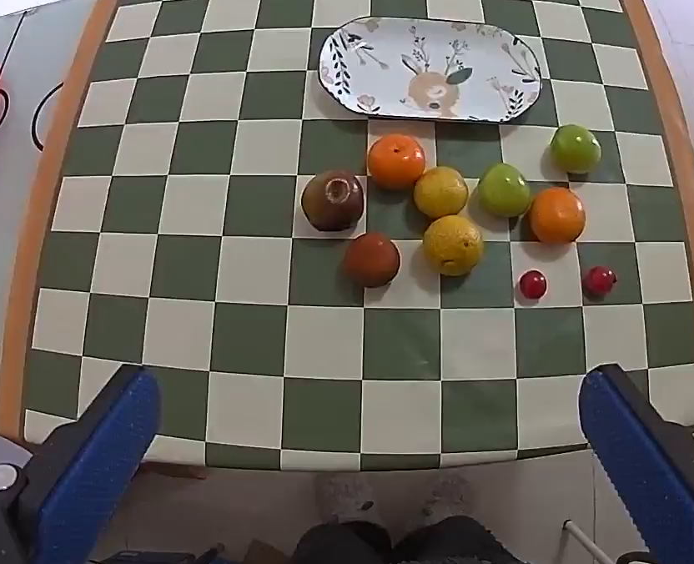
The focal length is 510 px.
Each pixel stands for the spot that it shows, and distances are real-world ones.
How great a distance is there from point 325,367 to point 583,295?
0.949 feet

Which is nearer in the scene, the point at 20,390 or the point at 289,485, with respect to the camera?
the point at 20,390

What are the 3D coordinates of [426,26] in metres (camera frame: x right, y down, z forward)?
(0.102, -0.326, 0.593)

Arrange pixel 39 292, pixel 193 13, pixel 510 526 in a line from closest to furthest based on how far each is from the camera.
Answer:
pixel 39 292 < pixel 193 13 < pixel 510 526

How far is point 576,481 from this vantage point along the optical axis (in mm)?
1110

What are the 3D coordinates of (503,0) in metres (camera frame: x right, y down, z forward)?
(0.225, -0.400, 0.630)

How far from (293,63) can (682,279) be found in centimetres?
55.9

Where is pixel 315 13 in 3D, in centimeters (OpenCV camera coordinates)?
(-4.6, -36.6, 63.4)

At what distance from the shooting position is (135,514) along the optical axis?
110.7cm

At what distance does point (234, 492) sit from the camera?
1.124m

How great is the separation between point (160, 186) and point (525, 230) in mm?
428

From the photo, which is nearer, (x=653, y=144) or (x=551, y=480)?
(x=653, y=144)

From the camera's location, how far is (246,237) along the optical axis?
0.557m

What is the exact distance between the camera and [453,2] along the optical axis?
631 millimetres

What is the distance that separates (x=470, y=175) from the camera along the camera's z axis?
0.564 m

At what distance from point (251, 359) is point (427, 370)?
18.0 cm

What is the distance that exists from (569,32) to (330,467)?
639mm

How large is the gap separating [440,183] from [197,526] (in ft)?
3.345

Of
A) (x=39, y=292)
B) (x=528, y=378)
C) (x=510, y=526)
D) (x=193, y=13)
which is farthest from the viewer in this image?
(x=510, y=526)

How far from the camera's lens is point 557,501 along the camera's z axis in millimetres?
1100

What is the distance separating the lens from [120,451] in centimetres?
10.2

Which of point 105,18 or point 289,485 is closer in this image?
point 105,18

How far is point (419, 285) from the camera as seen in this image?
536 mm
